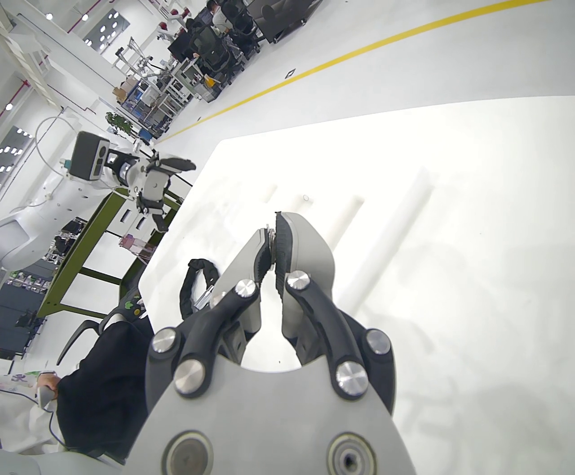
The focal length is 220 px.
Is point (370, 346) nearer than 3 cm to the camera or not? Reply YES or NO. NO.
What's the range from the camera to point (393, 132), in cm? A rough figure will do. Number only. 31
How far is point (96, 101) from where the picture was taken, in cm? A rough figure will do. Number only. 494
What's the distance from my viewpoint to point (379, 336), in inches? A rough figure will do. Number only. 3
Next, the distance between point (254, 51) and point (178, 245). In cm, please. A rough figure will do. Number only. 445
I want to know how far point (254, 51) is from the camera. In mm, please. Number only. 3682
